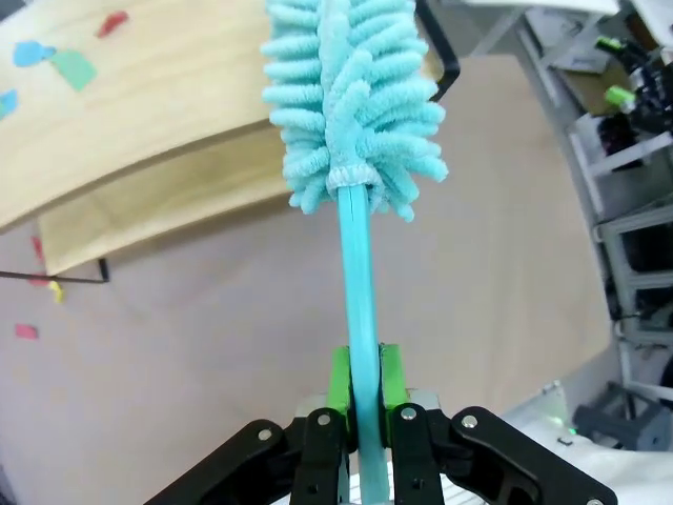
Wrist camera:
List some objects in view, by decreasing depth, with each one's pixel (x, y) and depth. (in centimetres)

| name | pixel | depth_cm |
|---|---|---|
| red paper piece | [37, 244] | 48.3 |
| red paper piece | [25, 331] | 46.9 |
| red paper piece | [118, 18] | 19.5 |
| green paper piece | [73, 65] | 18.8 |

